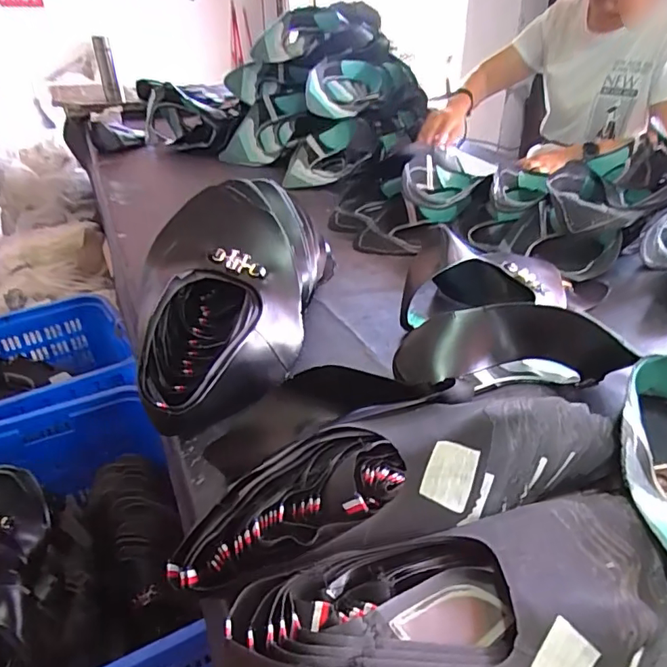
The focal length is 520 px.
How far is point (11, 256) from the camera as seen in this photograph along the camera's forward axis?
230.1 centimetres

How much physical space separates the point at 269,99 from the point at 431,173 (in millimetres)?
613

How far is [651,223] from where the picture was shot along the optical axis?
82.3 centimetres

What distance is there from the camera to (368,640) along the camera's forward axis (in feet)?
0.83

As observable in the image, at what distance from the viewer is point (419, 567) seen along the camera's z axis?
30.3 cm

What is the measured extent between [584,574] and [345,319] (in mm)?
419

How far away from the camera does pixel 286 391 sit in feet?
1.61

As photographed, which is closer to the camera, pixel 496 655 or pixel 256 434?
pixel 496 655

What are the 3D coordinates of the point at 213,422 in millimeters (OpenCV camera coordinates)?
(-113, 87, 488)

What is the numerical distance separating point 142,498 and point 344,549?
79.7 cm

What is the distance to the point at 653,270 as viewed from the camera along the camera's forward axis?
804mm

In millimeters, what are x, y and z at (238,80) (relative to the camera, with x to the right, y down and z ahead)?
(-248, -661, 1478)

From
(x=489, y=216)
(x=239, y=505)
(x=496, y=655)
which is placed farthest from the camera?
(x=489, y=216)

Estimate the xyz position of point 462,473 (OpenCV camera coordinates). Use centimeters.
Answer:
(8.3, 9.1, 32.0)

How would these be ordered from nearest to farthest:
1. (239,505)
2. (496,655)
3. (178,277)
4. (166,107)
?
(496,655)
(239,505)
(178,277)
(166,107)

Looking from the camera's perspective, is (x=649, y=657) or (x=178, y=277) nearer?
(x=649, y=657)

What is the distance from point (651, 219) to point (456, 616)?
2.526 ft

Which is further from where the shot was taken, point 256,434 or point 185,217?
point 185,217

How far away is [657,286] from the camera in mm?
752

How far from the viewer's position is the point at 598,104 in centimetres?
129.5

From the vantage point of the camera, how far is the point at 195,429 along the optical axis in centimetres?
47.0

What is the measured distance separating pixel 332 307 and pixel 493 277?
0.22m

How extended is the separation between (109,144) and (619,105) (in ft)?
4.32
